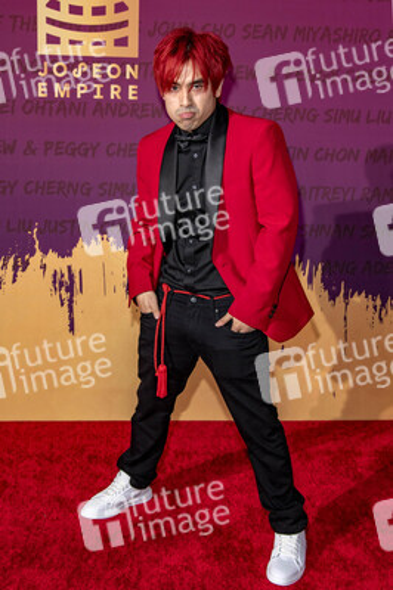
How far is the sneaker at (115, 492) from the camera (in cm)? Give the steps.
Edges: (83, 518), (128, 475)
True span parallel to the image plane ≈ 22.9 cm
Apparent span = √((128 − 83)² + (518 − 475)²) = 62 px
Focal length ≈ 660 px
Depth = focal length × true span ÷ apparent span = 660 × 22.9 ÷ 62 = 243.8 cm
